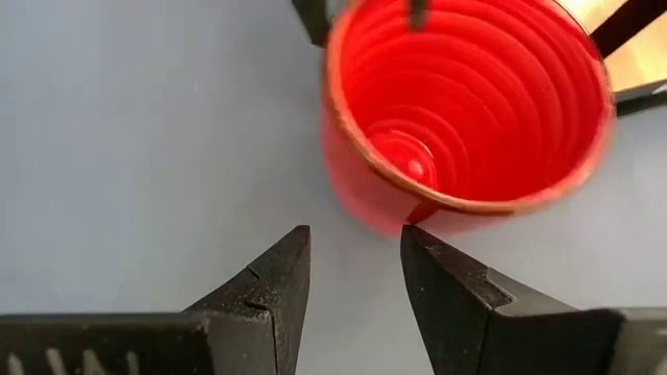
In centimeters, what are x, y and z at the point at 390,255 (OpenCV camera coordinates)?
(3.2, 3.7, 18.8)

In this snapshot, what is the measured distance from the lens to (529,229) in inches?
7.68

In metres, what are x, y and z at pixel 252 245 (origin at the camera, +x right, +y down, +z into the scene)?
(-0.044, 0.031, 0.187)

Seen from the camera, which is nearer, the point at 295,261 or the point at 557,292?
the point at 295,261

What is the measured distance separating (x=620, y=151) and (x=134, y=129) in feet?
0.998

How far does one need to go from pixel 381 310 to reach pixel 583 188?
0.145 m

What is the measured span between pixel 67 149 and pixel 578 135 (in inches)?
9.95

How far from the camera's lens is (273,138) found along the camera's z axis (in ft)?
0.679

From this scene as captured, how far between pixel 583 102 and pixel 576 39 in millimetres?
20

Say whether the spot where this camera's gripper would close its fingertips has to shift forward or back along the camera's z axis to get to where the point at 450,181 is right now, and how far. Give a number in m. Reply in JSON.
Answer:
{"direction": "forward", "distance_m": 0.046}

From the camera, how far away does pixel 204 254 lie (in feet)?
0.605

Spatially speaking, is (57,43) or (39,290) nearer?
(39,290)

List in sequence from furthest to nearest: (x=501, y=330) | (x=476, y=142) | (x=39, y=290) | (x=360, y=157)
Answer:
(x=39, y=290) → (x=476, y=142) → (x=360, y=157) → (x=501, y=330)

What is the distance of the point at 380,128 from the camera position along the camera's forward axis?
0.165m

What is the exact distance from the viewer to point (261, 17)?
0.773 ft

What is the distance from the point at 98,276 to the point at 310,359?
0.120 meters

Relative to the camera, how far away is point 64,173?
0.196 m

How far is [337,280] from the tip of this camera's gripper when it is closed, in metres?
0.080

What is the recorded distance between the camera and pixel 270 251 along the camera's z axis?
8.3 cm

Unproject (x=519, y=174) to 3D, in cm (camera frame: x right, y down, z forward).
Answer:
(6.6, -0.5, 11.9)

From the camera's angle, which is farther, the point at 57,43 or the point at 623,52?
the point at 57,43

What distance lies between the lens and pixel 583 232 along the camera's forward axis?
196mm

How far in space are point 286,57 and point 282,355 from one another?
201 millimetres

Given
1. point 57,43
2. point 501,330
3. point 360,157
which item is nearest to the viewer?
point 501,330

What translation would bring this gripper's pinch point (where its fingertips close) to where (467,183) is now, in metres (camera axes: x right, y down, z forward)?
(0.047, -0.021, 0.037)

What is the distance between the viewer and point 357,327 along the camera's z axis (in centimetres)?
17.6

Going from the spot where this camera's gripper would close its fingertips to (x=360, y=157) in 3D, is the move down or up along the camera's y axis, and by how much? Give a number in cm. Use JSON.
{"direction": "up", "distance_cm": 2.7}
